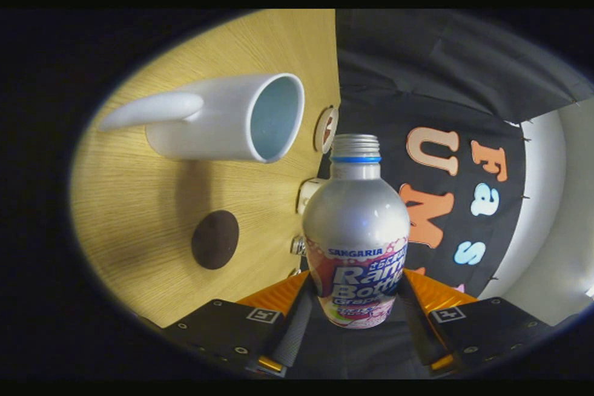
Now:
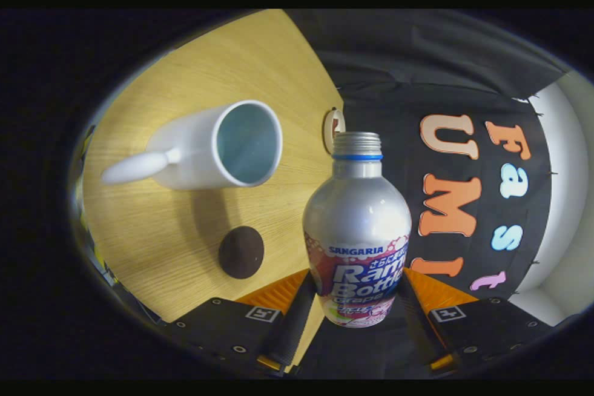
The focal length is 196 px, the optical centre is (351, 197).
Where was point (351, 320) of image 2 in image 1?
moved
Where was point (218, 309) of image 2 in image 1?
on the gripper
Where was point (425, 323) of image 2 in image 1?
on the gripper
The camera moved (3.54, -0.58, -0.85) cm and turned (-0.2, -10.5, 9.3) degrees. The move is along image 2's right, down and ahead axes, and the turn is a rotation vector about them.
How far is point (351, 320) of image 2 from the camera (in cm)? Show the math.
Match in image 1: it moved, so can't triangulate
Depth by eye ~ 12.0 cm
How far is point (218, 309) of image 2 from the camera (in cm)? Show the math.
Match in image 1: it moves with the camera, so can't triangulate
Depth by eye ~ 6.1 cm
